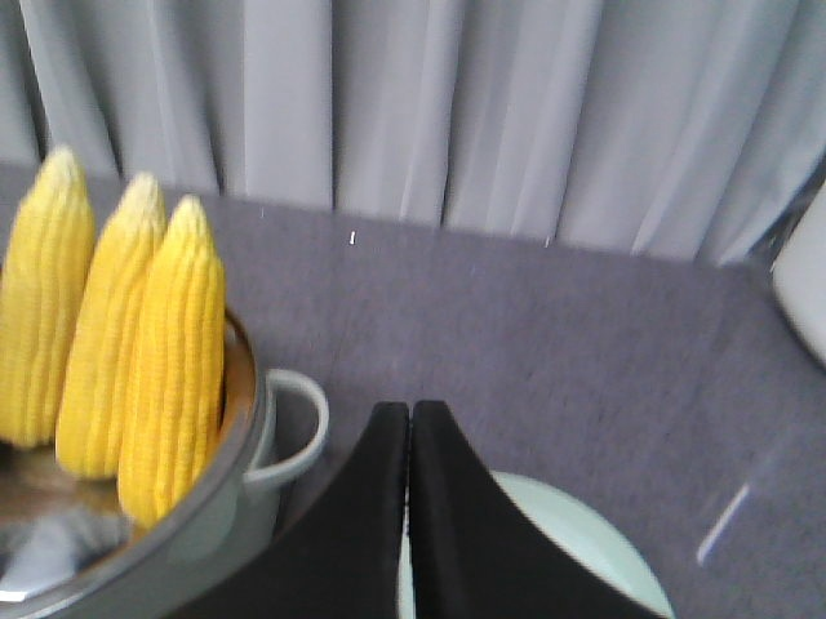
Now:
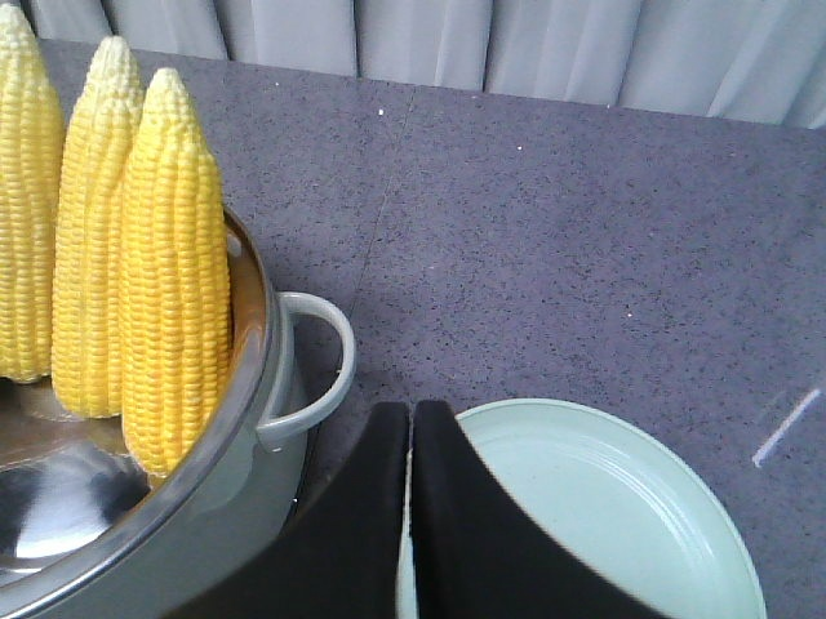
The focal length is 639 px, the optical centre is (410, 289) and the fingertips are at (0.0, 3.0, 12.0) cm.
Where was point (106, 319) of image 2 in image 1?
[113, 392]
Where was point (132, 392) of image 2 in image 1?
[132, 449]
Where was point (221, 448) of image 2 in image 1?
[211, 492]
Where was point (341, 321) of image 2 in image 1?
[318, 395]
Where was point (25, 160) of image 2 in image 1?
[61, 263]
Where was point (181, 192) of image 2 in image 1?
[193, 291]
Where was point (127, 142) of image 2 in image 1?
[149, 251]
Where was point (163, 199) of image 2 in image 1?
[178, 295]
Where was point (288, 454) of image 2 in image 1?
[264, 511]
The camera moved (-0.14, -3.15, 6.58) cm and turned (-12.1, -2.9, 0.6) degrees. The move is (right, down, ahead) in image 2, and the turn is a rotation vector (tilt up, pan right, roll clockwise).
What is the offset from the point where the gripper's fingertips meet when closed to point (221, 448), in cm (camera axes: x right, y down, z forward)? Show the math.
Match in image 1: (211, 492)
Lens distortion: small
Without the rotation = (211, 492) rotated by (12.1, 2.9, -0.6) degrees = (255, 351)
Parallax in y = 351 - 448 = -97 px
Pixels from centre = 351 - 289 = 62 px
Depth = (focal length * move down - pixels from centre * move ahead) / parallax = (639 * (-3.15) - 62 * 6.58) / (-97) = (-2012.85 - 407.96) / (-97) = -2420.81 / (-97) = 25.0 cm
Right of the camera = (x - centre x) * depth / focal length = (221 - 410) * 25.0 / 639 = -7.4 cm
Down from the camera = (y - centre y) * depth / focal length = (448 - 289) * 25.0 / 639 = 6.2 cm
From the fingertips = (right, down, depth) - fingertips = (-7.4, 6.2, 25.0) - (0.0, 3.0, 12.0) = (-7.4, 3.2, 13.0) cm
If I closed now, would that point be between the fingertips? no
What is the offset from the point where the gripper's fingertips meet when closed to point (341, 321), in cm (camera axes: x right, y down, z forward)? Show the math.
Match in image 1: (318, 395)
Lens distortion: small
Without the rotation = (318, 395) rotated by (12.1, 2.9, -0.6) degrees = (352, 260)
Parallax in y = 260 - 321 = -61 px
Pixels from centre = 260 - 289 = -29 px
Depth = (focal length * move down - pixels from centre * move ahead) / parallax = (639 * (-3.15) - (-29) * 6.58) / (-61) = (-2012.85 - (-190.82)) / (-61) = -1822.03 / (-61) = 29.9 cm
Right of the camera = (x - centre x) * depth / focal length = (341 - 410) * 29.9 / 639 = -3.2 cm
Down from the camera = (y - centre y) * depth / focal length = (321 - 289) * 29.9 / 639 = 1.5 cm
From the fingertips = (right, down, depth) - fingertips = (-3.2, 1.5, 29.9) - (0.0, 3.0, 12.0) = (-3.2, -1.5, 17.9) cm
If I closed now, would that point be between the fingertips? no
